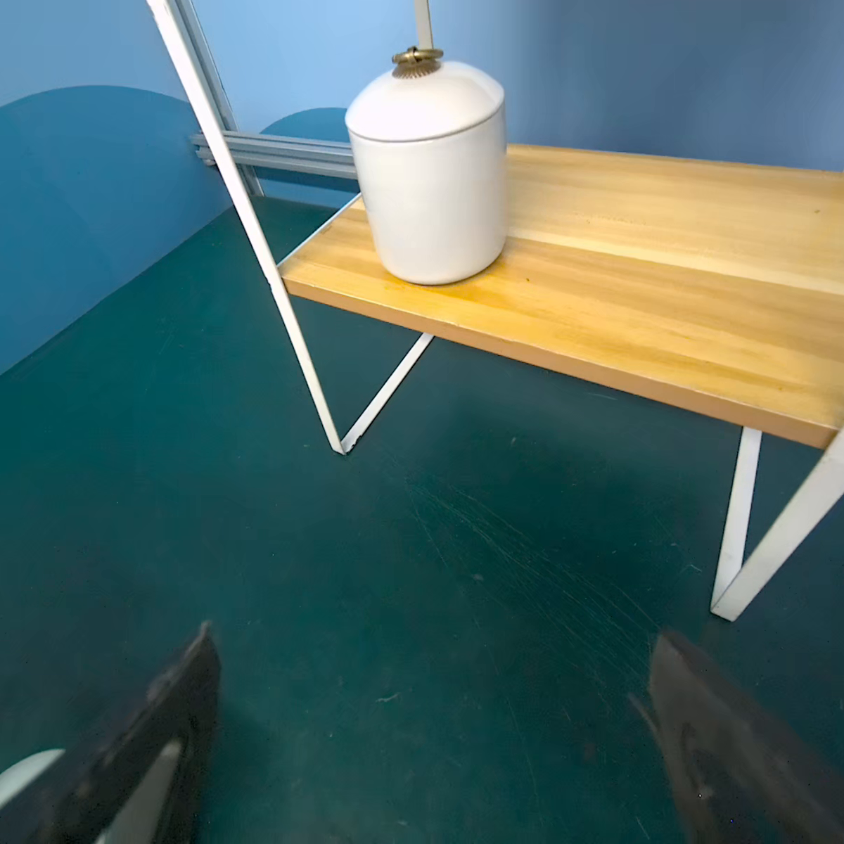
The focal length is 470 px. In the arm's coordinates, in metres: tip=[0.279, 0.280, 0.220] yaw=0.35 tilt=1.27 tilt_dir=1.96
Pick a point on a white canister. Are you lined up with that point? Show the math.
White canister: pixel (428, 115)
Going straight down, the gripper lands at: (479, 822)
Gap right in the picture ≈ 0.005 m, after correcting for the viewing angle (in raw pixels, the point is left of the landing spot)
Gap up in the picture ≈ 0.201 m
Picture right, in the arm's axes = (cos(yaw), sin(yaw)) = (cos(0.35), sin(0.35)) = (0.939, 0.343)
Picture up, in the arm's axes = (-sin(yaw), cos(yaw)) = (-0.343, 0.939)
Move = gap right × picture right + gap up × picture up = 0.005 × (0.939, 0.343) + 0.201 × (-0.343, 0.939) = (-0.064, 0.190) m
Goal = tip + move = (0.279, 0.280) + (-0.064, 0.190) = (0.215, 0.470) m
Length of the move = √((-0.064)² + 0.190²) = 0.200 m
Lined up (within 0.02 m)? 0.200 ≥ 0.02, so no
